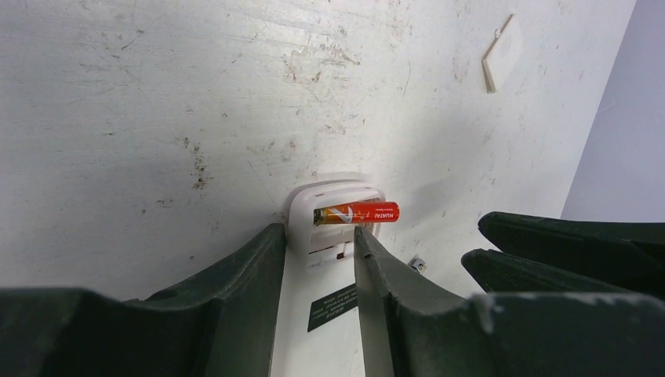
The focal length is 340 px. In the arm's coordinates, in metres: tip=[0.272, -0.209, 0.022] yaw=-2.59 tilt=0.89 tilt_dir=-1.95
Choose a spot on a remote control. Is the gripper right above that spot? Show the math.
Remote control: pixel (310, 274)
Spot straight below the gripper: (316, 230)
Error right in the image ≈ -0.005 m
Error up in the image ≈ -0.020 m
Image right, in the arm's axes = (cos(yaw), sin(yaw)) = (cos(-2.59), sin(-2.59)) = (-0.852, -0.524)
Image up, in the arm's axes = (-sin(yaw), cos(yaw)) = (0.524, -0.852)
Move = error right × image right + error up × image up = -0.005 × (-0.852, -0.524) + (-0.020) × (0.524, -0.852) = (-0.006, 0.020) m
New position = tip + move = (0.272, -0.209) + (-0.006, 0.020) = (0.266, -0.189) m
Length of the move = √((-0.006)² + 0.020²) = 0.021 m
Lined up (within 0.02 m)? 0.021 ≥ 0.02, so no
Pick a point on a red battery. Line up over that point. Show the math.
Red battery: pixel (357, 213)
Spot straight below the gripper: (316, 230)
Error right in the image ≈ 0.019 m
Error up in the image ≈ 0.005 m
Image right, in the arm's axes = (cos(yaw), sin(yaw)) = (cos(-2.59), sin(-2.59)) = (-0.852, -0.524)
Image up, in the arm's axes = (-sin(yaw), cos(yaw)) = (0.524, -0.852)
Move = error right × image right + error up × image up = 0.019 × (-0.852, -0.524) + 0.005 × (0.524, -0.852) = (-0.014, -0.014) m
New position = tip + move = (0.272, -0.209) + (-0.014, -0.014) = (0.258, -0.223) m
Length of the move = √((-0.014)² + (-0.014)²) = 0.01980 m
Lined up already (within 0.02 m)? 0.01980 < 0.02, so yes
